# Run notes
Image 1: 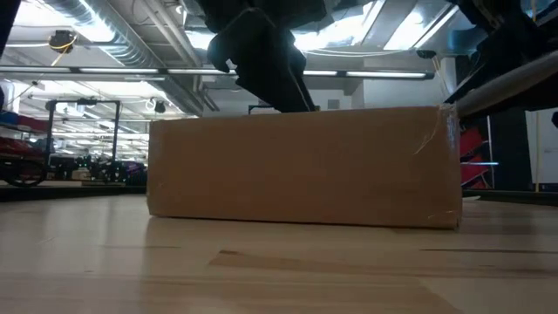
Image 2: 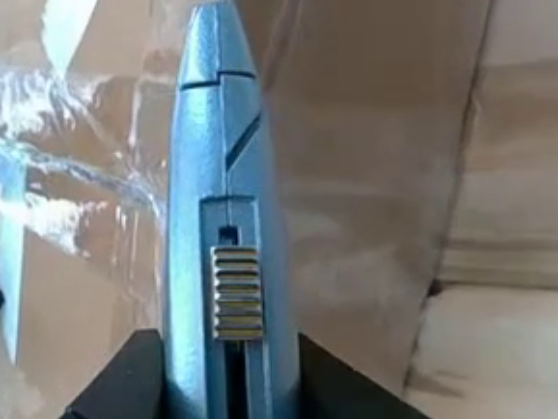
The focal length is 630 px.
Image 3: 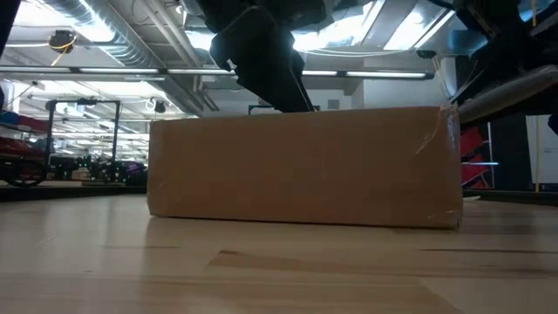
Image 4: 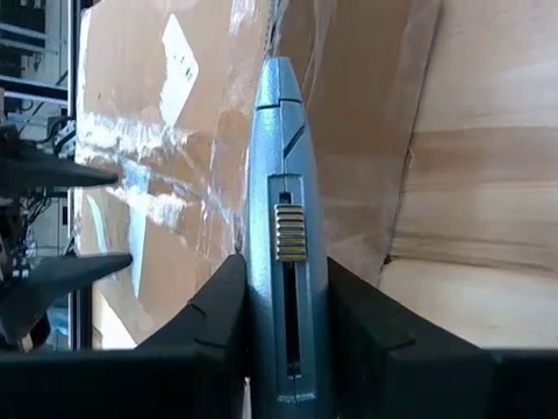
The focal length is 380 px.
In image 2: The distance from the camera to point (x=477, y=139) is 18.9 cm.
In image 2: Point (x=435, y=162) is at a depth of 18.5 cm.
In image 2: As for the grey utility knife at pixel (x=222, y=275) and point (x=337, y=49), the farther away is point (x=337, y=49).
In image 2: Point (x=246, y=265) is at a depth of 8.0 cm.
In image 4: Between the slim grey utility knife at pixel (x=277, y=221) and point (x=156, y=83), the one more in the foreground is the slim grey utility knife at pixel (x=277, y=221).
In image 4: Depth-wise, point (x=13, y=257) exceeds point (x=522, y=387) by 18.8 cm.
